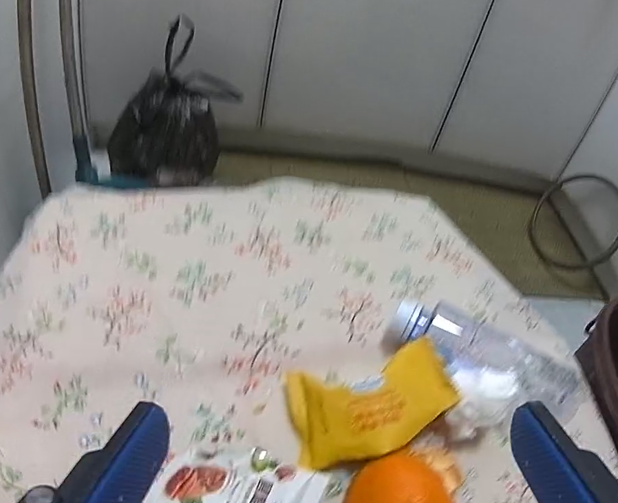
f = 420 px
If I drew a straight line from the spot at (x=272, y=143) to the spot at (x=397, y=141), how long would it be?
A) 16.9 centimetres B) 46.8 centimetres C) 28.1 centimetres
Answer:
C
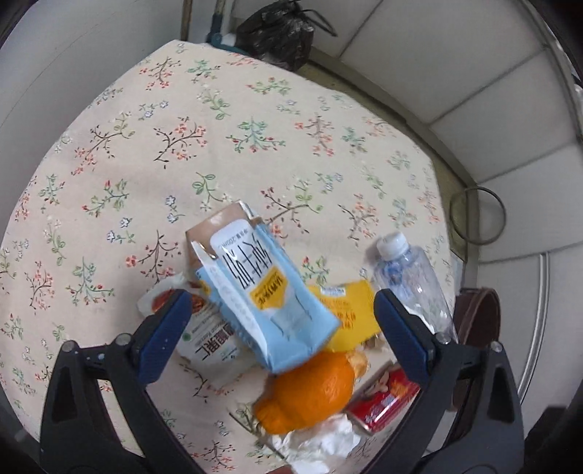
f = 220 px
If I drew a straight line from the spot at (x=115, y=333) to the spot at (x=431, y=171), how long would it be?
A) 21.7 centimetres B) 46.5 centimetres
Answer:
B
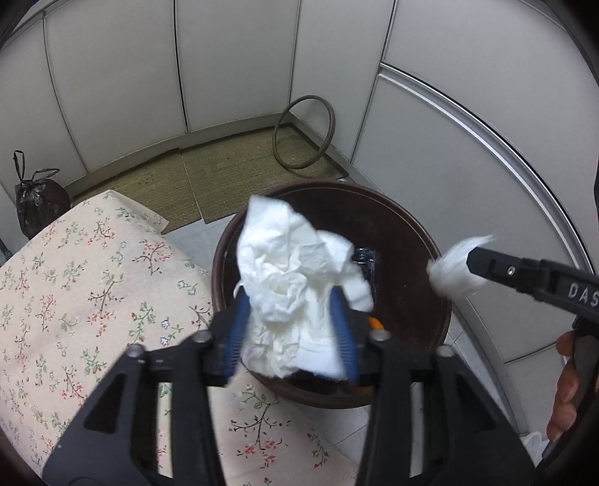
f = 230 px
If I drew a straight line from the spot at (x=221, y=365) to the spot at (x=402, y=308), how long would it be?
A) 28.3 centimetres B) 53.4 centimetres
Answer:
A
